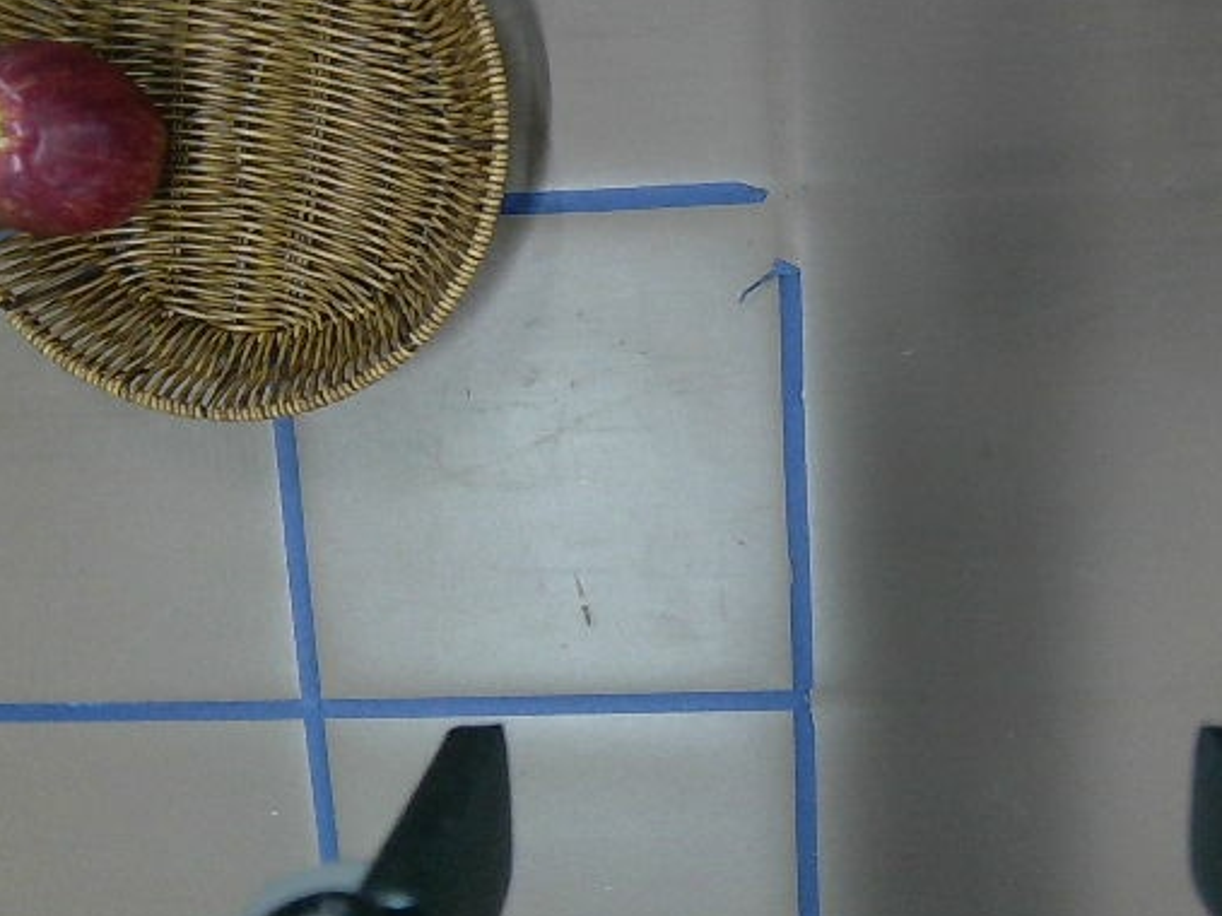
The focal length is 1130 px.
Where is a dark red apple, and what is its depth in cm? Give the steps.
Location: (61, 138)
Edges: (61, 42), (61, 232)
Apparent size = 232 - 42 = 190 px
Real size: about 7.6 cm
Depth = focal length * real size / apparent size = 1130 * 7.6 / 190 = 45.2 cm
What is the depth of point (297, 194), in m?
0.496
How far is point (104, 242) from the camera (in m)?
0.500
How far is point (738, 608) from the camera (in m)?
0.524
